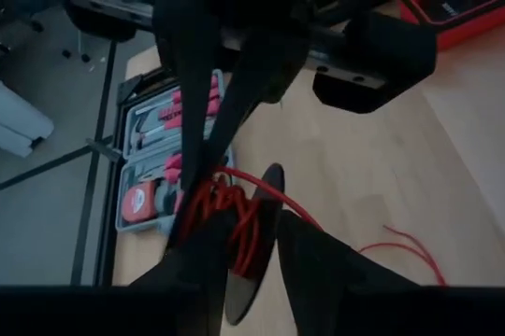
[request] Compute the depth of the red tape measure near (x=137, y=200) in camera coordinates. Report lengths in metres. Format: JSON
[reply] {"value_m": 0.462}
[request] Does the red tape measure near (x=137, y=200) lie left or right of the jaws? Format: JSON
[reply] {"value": "left"}
